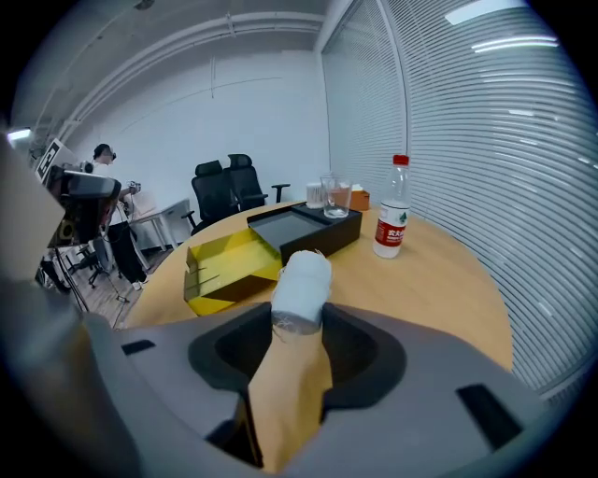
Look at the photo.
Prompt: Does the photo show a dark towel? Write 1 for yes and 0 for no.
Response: 0

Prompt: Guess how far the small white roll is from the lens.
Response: About 10.4 centimeters.

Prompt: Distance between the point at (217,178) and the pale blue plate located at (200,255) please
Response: Not in this picture.

